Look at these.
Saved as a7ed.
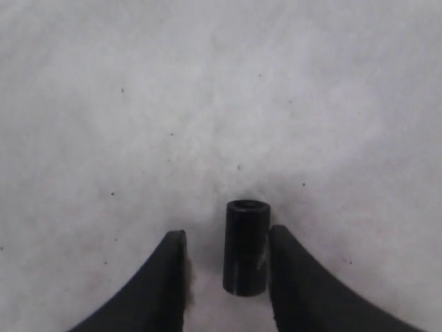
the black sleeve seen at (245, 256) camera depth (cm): 11.4
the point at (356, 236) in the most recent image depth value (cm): 12.9
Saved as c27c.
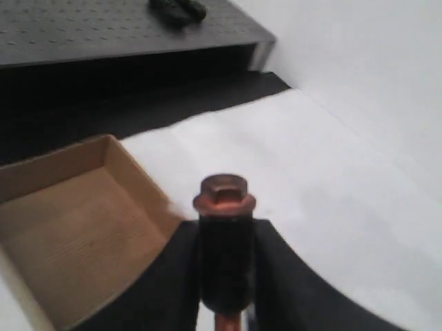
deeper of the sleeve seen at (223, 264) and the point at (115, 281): point at (115, 281)
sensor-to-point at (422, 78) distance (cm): 55.2
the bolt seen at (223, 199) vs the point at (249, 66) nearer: bolt seen at (223, 199)
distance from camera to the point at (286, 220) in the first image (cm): 13.1
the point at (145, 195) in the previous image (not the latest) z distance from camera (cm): 13.3
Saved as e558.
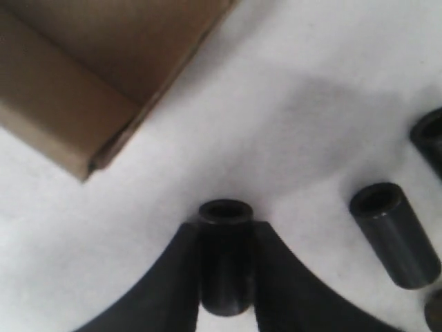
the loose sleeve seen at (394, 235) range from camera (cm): 11.1
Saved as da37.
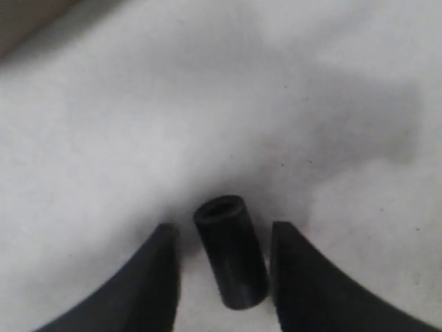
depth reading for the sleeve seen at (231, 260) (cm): 10.8
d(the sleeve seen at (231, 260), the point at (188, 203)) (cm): 2.4
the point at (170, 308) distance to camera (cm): 9.9
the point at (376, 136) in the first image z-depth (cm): 12.7
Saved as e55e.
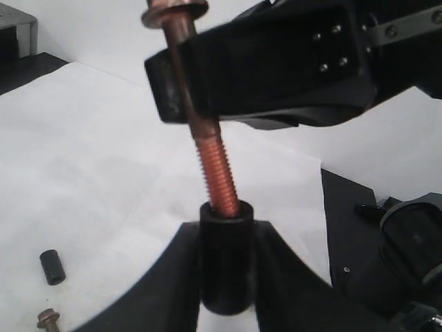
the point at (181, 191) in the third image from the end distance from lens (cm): 11.8
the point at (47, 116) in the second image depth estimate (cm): 48.0
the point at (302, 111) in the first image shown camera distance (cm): 12.8
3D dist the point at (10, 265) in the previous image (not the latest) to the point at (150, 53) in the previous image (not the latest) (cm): 8.4
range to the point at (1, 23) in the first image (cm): 13.2
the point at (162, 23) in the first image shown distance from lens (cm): 12.9
